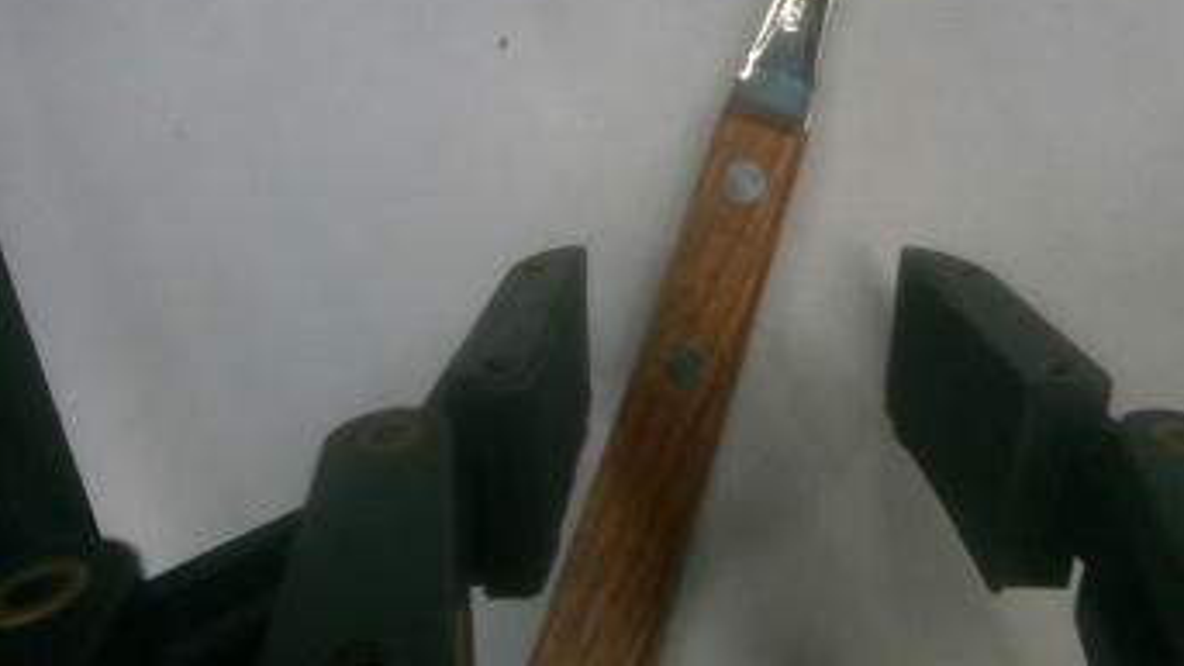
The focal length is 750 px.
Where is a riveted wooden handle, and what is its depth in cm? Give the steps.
Pixel: (626, 553)
Opposite edges: (630, 383), (721, 415)
Apparent size = sqrt((721 - 630)**2 + (415 - 383)**2) = 96 px
Real size ~ 1.3 cm
Distance = focal length * real size / apparent size = 750 * 1.3 / 96 = 10.2 cm
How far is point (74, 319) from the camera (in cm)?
12.2
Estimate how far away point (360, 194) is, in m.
0.12
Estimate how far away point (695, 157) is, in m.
0.12
